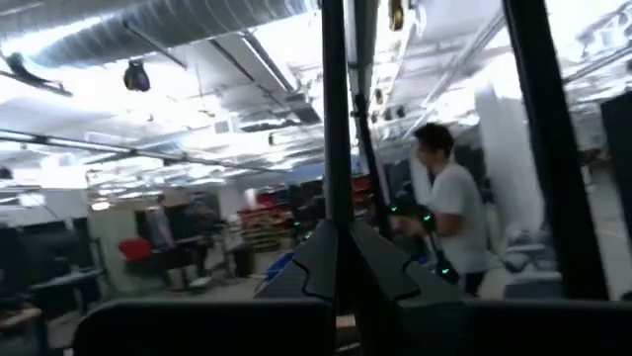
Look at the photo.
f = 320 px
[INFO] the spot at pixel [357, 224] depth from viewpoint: 0.10 metres
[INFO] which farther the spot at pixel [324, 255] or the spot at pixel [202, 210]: The spot at pixel [202, 210]
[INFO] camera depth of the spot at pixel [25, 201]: 4.52 metres
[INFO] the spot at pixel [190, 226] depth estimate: 5.52 metres
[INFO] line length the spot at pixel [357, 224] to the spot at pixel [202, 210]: 5.93 metres
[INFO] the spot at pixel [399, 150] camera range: 4.96 metres
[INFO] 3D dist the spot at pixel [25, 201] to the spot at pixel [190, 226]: 2.27 metres
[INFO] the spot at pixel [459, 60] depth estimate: 4.35 metres
